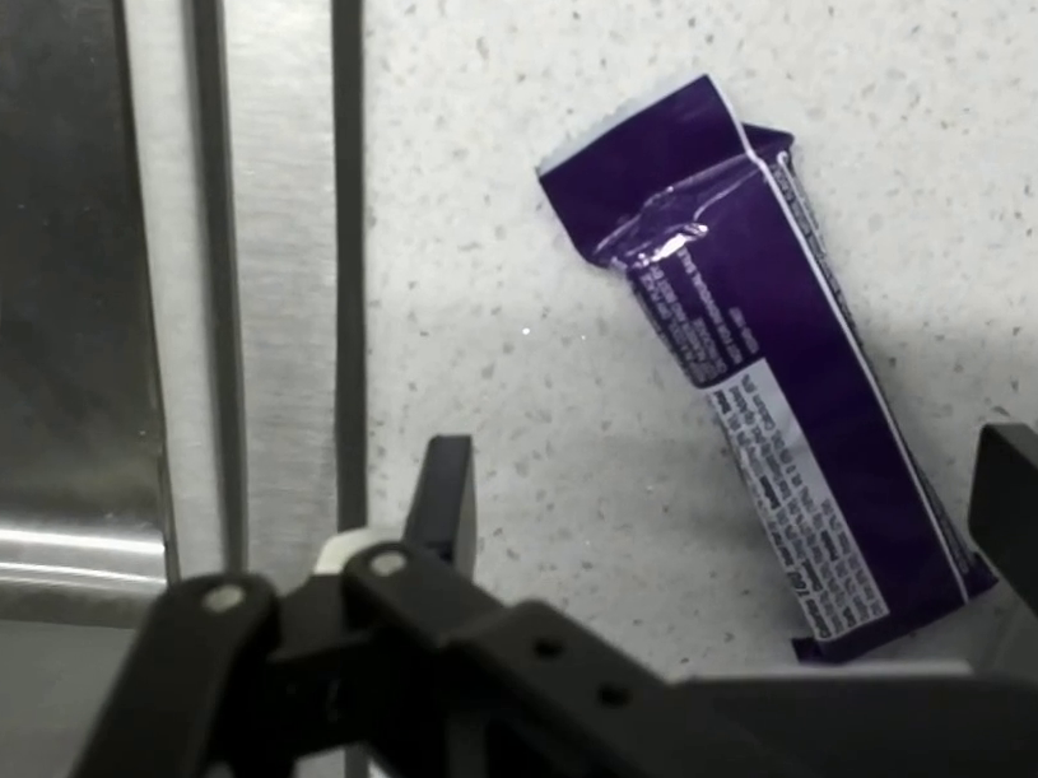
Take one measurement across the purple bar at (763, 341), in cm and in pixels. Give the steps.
Actual span ≈ 13.2 cm
Edges: (638, 112), (920, 627)
Span in the image = √((920 - 638)² + (627 - 112)²) = 587 px
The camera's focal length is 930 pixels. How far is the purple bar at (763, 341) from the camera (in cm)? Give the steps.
Distance = focal length × actual span / span in the image = 930 × 13.2 / 587 = 20.9 cm
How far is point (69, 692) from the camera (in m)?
0.331
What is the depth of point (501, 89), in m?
0.194
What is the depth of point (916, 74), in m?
0.190
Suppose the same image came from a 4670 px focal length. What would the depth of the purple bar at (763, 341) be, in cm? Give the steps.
Distance = focal length × actual span / span in the image = 4670 × 13.2 / 587 = 105.0 cm
